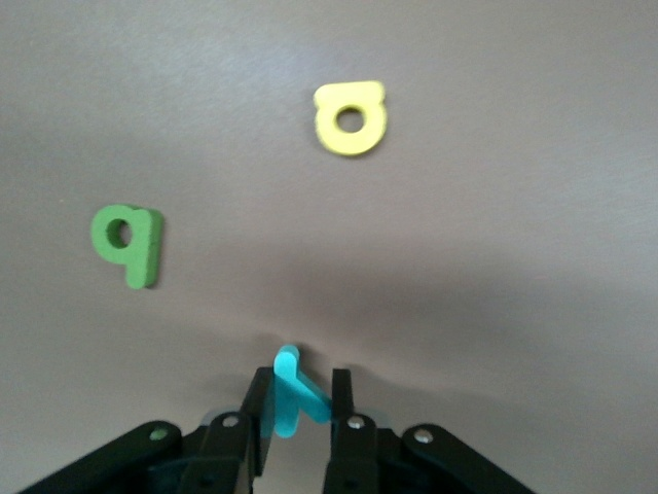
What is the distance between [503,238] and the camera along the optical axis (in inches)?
6.20

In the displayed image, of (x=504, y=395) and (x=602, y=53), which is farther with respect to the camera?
(x=504, y=395)

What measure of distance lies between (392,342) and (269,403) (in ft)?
0.181

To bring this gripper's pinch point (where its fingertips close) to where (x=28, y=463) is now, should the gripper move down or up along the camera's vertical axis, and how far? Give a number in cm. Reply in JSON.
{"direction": "down", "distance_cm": 3.9}

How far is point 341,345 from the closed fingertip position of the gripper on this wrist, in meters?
0.025

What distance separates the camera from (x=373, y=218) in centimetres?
15.8

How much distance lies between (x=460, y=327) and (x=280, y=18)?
0.140m

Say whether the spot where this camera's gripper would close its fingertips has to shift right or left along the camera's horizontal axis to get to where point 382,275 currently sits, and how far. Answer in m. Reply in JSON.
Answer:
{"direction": "right", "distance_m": 0.032}

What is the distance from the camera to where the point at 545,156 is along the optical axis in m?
0.152

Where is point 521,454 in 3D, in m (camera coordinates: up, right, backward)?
(-0.089, 0.083, -0.171)

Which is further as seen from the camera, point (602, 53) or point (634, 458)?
point (634, 458)

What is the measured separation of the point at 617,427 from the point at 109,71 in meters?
0.254

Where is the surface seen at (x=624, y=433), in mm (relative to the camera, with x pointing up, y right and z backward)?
(-79, 125, -168)

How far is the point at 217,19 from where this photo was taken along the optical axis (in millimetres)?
149

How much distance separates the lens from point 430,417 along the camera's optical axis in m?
0.170

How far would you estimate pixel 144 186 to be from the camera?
0.525 feet

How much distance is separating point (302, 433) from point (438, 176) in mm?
124

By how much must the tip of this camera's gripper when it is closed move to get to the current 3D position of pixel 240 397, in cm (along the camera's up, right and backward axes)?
(-0.5, -2.9, -0.9)

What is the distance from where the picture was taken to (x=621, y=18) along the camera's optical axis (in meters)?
0.144

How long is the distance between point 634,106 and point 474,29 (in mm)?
67

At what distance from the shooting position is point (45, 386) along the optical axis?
0.175m

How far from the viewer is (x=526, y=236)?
157 millimetres

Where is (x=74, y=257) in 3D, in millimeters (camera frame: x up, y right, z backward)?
(-4, -108, -166)

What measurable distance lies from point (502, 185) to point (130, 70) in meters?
0.152
